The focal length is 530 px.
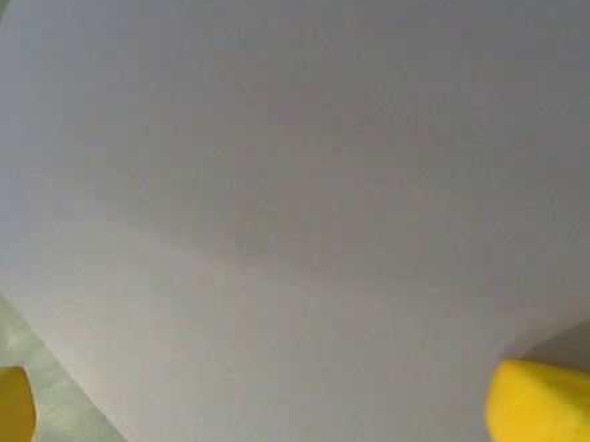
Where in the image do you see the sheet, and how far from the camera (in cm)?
(338,136), 9.4 cm

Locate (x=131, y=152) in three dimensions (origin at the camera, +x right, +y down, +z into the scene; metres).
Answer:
(-0.036, -0.015, 0.111)

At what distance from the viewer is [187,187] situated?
0.109m

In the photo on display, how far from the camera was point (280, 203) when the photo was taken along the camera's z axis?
10.2 centimetres

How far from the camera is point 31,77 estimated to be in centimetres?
11.5

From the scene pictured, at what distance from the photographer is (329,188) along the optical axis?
98 millimetres

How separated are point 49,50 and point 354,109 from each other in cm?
7.0

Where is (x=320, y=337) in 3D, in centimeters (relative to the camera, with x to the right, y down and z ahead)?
(0.5, 2.4, 10.8)

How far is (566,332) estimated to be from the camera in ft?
0.298

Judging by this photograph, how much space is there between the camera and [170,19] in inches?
3.88

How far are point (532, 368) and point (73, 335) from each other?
10.8cm

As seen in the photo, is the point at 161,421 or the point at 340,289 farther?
the point at 161,421

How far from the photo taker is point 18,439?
8.8 cm

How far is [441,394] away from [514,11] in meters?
0.068

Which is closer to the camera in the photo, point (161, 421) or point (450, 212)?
point (450, 212)

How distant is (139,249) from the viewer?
0.119 m

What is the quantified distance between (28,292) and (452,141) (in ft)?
0.374

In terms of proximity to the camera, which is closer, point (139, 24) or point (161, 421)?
point (139, 24)
